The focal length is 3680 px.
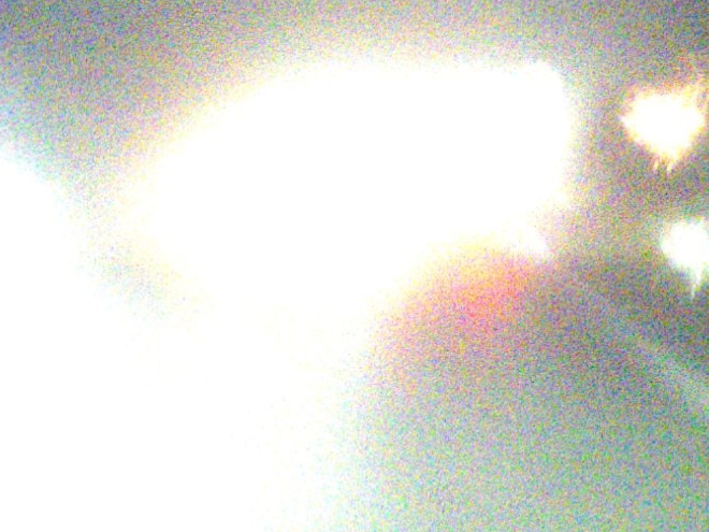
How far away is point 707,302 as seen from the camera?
43695 millimetres

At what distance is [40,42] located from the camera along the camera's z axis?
59.6 meters

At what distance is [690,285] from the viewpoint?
1718 inches

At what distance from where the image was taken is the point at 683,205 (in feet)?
143

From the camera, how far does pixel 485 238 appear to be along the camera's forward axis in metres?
54.6
